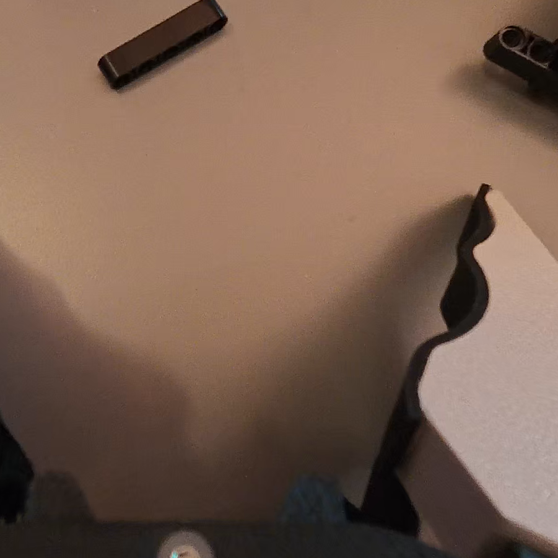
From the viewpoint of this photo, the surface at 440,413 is 0.075 metres away.
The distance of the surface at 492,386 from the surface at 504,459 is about 0.011 metres.
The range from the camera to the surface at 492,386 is 0.080 metres.
